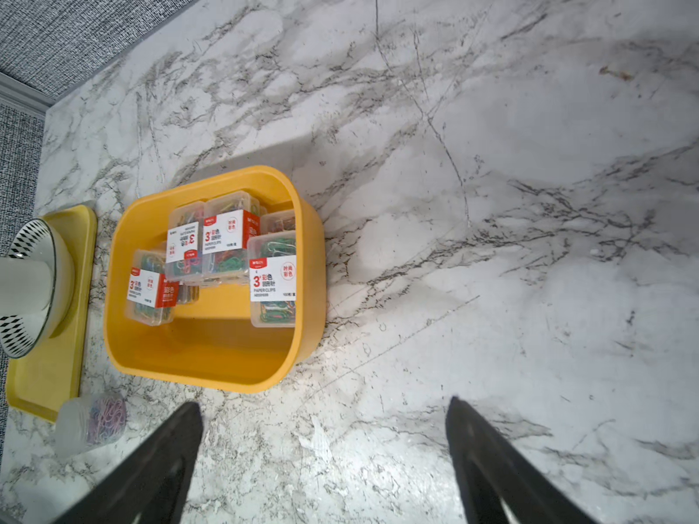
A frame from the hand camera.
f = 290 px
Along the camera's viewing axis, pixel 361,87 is 28 cm out.
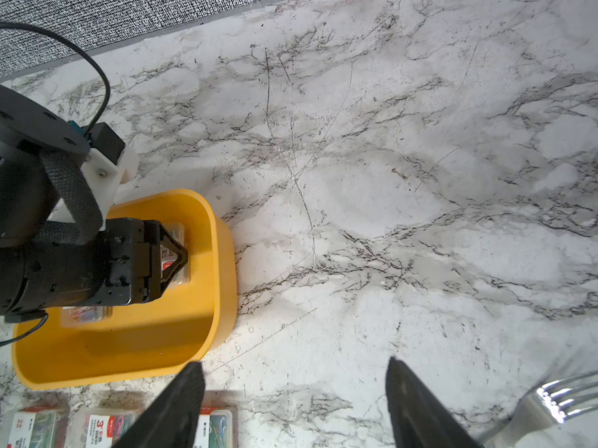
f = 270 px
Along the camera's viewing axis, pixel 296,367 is 28 cm out.
